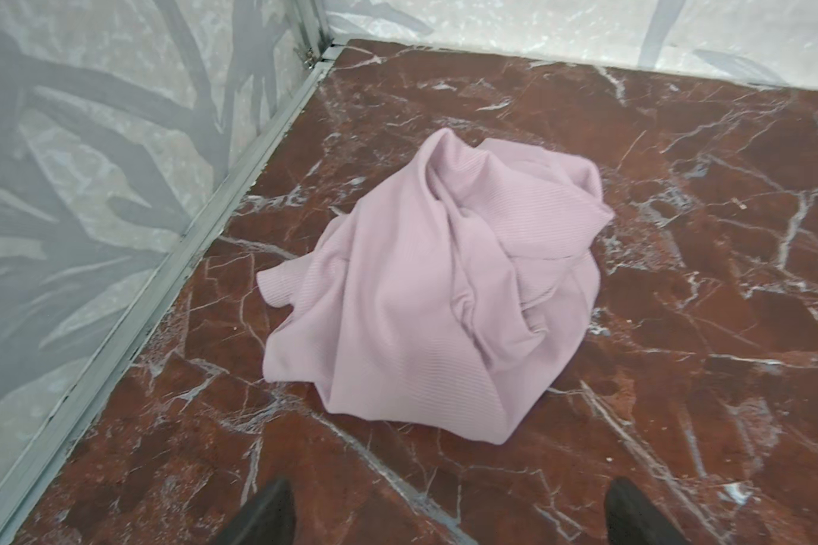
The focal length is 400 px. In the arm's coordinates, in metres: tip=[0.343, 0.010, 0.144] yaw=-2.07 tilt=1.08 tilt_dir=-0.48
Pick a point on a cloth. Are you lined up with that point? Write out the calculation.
Cloth: at (442, 288)
Where the gripper would land if lowered straight down: (459, 544)
Gap right in the image ≈ -0.007 m
Gap up in the image ≈ 0.105 m
Image right, in the arm's axes = (cos(yaw), sin(yaw)) = (cos(-2.07), sin(-2.07)) = (-0.479, -0.878)
Image up, in the arm's axes = (-sin(yaw), cos(yaw)) = (0.878, -0.479)
Move = gap right × image right + gap up × image up = -0.007 × (-0.479, -0.878) + 0.105 × (0.878, -0.479) = (0.096, -0.044) m
New position = tip + move = (0.343, 0.010) + (0.096, -0.044) = (0.439, -0.034) m
Distance to move = √(0.096² + (-0.044)²) = 0.106 m
Lined up (within 0.02 m)? 0.106 ≥ 0.02, so no
